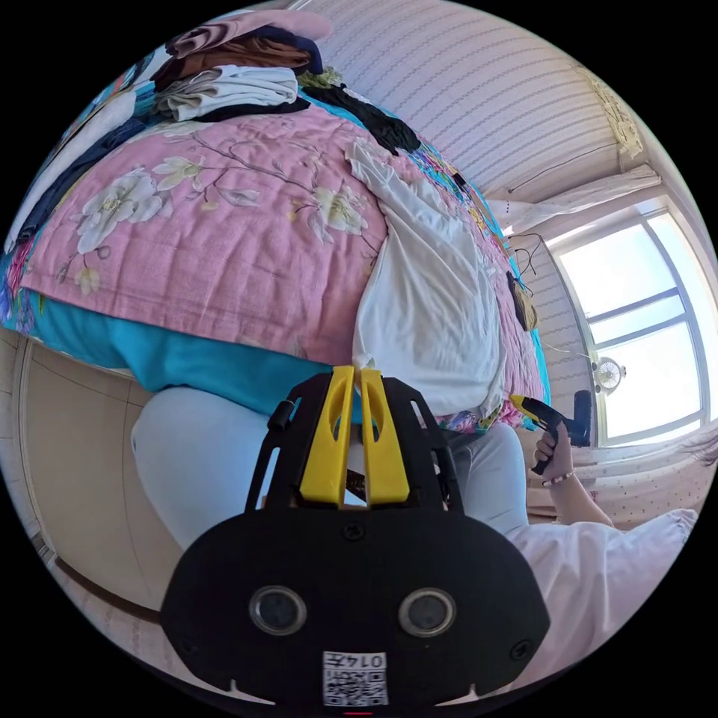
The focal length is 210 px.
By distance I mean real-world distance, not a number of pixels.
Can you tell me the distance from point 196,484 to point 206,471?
15mm

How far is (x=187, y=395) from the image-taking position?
0.151m

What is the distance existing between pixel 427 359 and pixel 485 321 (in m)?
0.266

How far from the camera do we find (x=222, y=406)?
171 mm

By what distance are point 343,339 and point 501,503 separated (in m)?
0.396

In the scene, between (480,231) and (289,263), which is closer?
(289,263)

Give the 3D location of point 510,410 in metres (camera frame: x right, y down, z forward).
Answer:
(0.431, 0.125, 0.514)

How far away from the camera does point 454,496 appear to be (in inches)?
2.39

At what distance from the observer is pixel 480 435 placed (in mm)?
462

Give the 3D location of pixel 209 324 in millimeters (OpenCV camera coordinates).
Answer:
(-142, -40, 164)

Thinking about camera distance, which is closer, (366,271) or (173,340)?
(173,340)

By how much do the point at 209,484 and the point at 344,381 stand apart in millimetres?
150

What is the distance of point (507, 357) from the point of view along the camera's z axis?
0.514m

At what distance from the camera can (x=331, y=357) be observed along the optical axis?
231 millimetres

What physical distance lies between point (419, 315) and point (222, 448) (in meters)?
0.299

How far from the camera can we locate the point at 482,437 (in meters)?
0.454

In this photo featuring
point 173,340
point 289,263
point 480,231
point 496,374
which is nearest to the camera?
point 173,340

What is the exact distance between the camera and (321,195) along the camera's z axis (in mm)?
251

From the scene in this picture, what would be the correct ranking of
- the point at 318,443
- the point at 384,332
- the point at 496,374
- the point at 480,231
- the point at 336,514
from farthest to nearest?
the point at 480,231
the point at 496,374
the point at 384,332
the point at 318,443
the point at 336,514

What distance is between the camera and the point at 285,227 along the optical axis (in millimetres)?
208

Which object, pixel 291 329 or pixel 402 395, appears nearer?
pixel 402 395

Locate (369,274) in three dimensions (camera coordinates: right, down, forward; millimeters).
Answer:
(11, -125, 266)

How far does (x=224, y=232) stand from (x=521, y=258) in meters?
2.399
